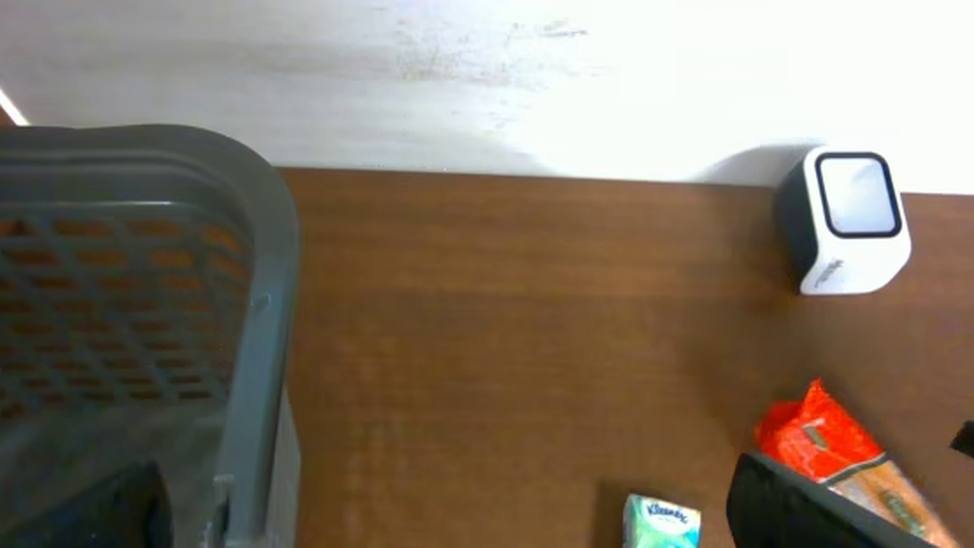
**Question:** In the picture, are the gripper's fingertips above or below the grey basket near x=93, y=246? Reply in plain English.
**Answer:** In the picture, the gripper's fingertips are below the grey basket near x=93, y=246.

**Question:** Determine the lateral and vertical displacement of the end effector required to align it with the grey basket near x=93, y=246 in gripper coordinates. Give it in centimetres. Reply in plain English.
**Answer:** The in-plane displacement from the gripper axis to the grey basket near x=93, y=246 amounts to 17.9 cm to the left and 3.4 cm down.

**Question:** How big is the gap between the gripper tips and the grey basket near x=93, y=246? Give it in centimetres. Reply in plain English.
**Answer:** The grey basket near x=93, y=246 sits 26.4 cm from the gripper's fingertips.

